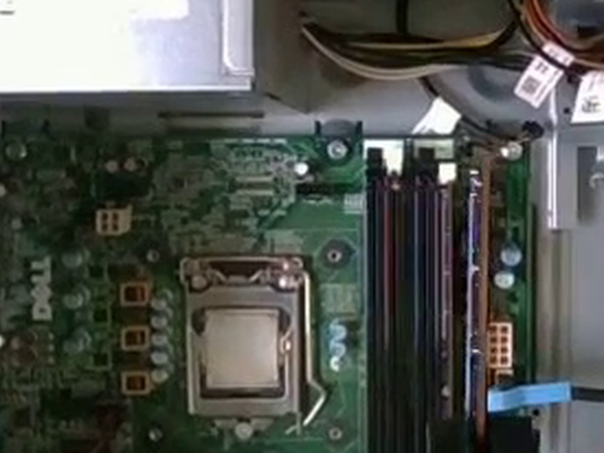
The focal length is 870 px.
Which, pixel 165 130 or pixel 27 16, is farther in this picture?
pixel 165 130

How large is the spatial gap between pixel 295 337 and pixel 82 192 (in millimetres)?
106

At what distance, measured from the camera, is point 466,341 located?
1.149 feet

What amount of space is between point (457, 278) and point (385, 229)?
0.116 feet

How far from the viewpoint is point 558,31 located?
1.043ft

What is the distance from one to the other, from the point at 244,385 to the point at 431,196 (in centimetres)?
10.9

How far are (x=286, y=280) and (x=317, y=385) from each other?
4.6cm

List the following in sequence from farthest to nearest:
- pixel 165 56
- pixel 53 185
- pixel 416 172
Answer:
pixel 53 185 → pixel 416 172 → pixel 165 56

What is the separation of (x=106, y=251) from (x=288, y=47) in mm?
129

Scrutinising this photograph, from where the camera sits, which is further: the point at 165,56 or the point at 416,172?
the point at 416,172

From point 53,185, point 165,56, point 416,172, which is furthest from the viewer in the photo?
point 53,185

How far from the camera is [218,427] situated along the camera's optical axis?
37.4 centimetres

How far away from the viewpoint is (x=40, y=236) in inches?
14.71

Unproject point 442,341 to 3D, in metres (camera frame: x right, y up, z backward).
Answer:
(0.058, -0.047, -0.352)

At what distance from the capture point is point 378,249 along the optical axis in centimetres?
35.4

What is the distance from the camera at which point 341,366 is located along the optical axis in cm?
36.8

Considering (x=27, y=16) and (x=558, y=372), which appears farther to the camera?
(x=558, y=372)

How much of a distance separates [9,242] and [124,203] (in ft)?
0.164

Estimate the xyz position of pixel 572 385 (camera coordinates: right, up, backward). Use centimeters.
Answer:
(11.1, -6.5, -34.9)

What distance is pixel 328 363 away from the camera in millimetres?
366

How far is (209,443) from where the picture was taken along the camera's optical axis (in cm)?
37.5

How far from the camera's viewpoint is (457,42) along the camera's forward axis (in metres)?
0.351

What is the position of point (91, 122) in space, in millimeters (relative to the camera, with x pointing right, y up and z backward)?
(-87, 44, -372)
